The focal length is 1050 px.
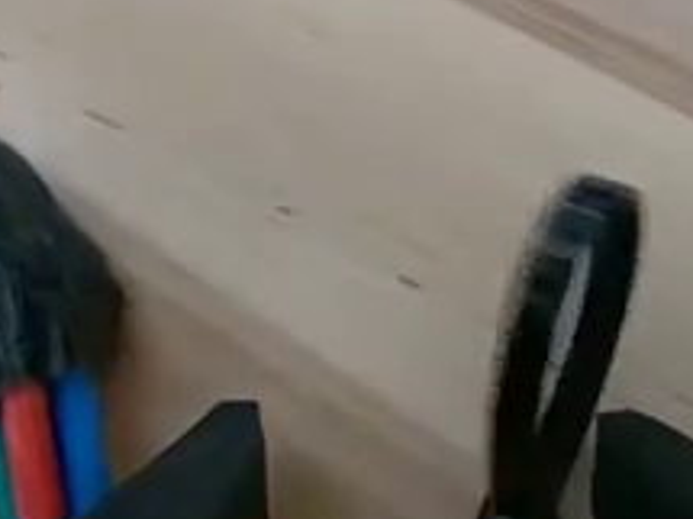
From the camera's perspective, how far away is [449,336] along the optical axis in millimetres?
117

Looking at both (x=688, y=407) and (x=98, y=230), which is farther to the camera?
(x=98, y=230)

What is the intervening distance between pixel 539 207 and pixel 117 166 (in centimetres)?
5.4

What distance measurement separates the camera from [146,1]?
0.14 m

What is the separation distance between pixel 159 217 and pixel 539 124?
48 mm

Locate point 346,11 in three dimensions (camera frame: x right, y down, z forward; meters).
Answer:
(0.000, -0.033, 0.138)

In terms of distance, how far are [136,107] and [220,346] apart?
1.44 inches

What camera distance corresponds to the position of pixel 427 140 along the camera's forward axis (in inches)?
5.03

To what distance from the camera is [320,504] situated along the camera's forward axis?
0.365 feet

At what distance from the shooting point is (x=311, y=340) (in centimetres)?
12.0

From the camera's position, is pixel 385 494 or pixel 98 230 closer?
pixel 385 494

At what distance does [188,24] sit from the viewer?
14.2cm

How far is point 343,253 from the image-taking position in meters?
0.12

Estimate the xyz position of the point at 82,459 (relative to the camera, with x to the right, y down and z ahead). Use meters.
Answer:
(-0.028, 0.021, 0.110)

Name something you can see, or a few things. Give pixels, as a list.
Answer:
- black zip tie (533, 417)

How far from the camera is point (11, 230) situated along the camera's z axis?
11.9 cm
